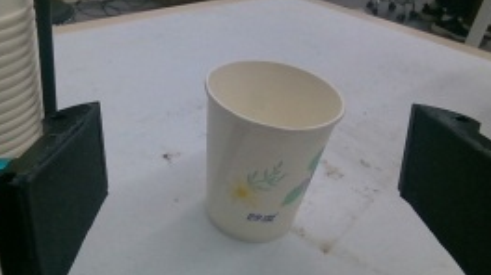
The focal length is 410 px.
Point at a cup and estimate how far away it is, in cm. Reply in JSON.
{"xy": [272, 149], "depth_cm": 18.2}
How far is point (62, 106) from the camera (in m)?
0.318
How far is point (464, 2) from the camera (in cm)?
282.8
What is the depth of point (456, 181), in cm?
8.5
